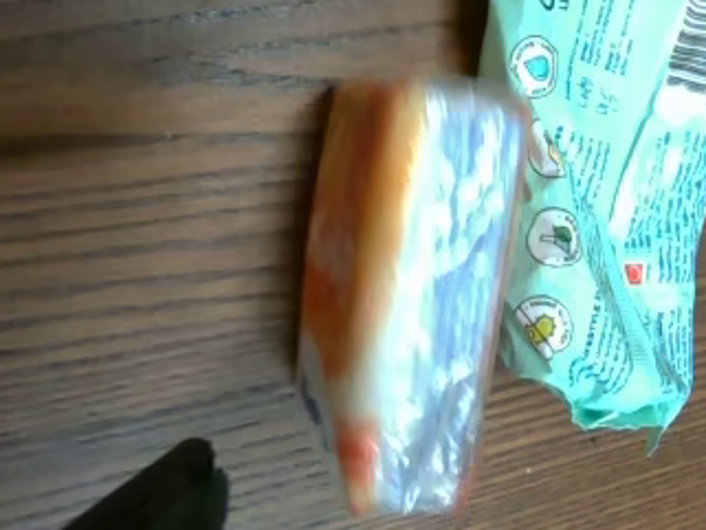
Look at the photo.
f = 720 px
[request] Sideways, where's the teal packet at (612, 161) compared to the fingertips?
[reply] right by 4.1 centimeters
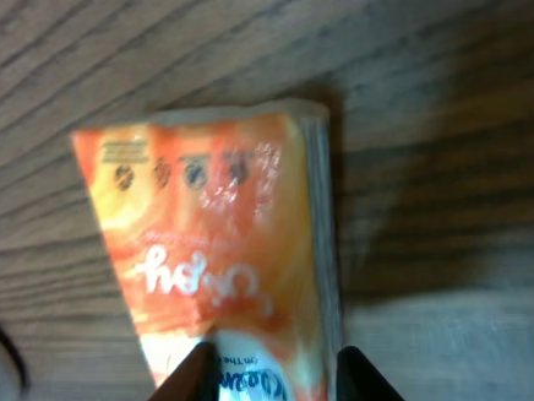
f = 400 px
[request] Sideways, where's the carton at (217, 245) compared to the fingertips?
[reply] left by 1.4 centimeters
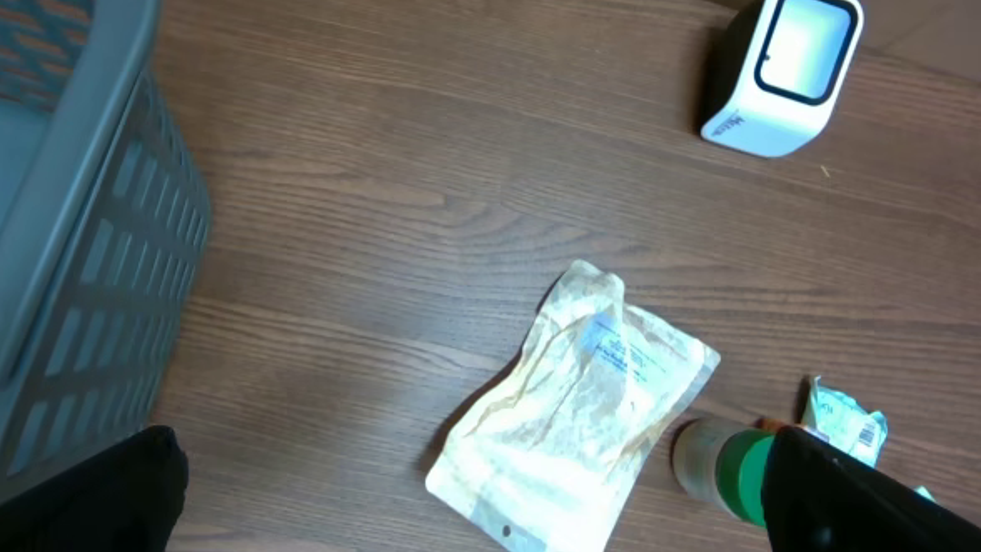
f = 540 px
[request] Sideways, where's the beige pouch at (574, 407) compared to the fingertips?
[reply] right by 9.8 centimeters
